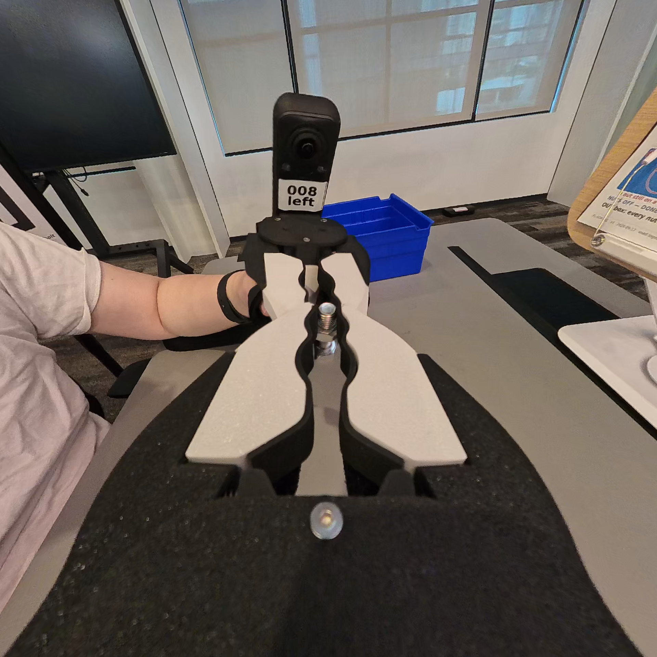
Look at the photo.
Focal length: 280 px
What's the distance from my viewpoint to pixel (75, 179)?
~233 cm

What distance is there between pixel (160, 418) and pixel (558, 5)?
~372 cm

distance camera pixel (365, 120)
~244 cm

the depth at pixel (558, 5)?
~213 cm

